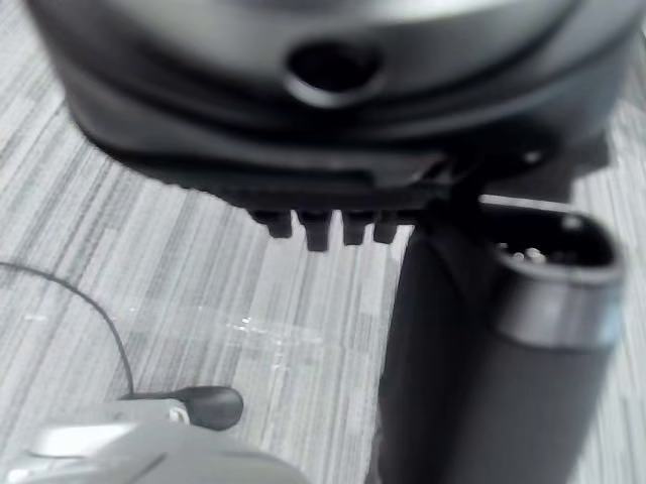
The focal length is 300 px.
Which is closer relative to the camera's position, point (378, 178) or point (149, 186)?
point (378, 178)

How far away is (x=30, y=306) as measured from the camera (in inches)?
18.68

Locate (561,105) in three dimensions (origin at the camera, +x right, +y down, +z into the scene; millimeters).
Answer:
(33, -23, 43)

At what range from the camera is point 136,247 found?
0.542 metres

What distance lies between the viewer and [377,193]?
0.059 meters

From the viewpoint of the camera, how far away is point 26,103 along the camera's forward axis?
543mm

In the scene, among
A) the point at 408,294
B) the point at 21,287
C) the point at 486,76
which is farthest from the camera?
the point at 21,287

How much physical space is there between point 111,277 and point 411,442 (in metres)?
0.610

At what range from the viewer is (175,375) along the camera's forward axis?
0.514 m

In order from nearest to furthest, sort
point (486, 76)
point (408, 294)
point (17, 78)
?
point (486, 76)
point (408, 294)
point (17, 78)

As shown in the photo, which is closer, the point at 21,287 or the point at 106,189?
the point at 21,287

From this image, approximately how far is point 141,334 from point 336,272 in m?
0.374

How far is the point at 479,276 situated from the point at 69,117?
792 millimetres

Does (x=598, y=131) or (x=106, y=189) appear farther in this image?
(x=106, y=189)

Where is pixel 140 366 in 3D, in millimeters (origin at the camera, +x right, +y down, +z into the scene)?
(-327, 174, 502)

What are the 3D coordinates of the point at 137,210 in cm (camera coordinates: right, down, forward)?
(-37.1, -9.7, 55.8)

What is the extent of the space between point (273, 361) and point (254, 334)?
62 millimetres

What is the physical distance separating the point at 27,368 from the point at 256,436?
14.71 inches

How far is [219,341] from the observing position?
0.547 meters

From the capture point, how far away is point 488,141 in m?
0.045

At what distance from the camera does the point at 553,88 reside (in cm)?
4.2

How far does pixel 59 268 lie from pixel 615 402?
1312 millimetres

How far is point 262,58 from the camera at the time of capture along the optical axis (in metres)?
0.039
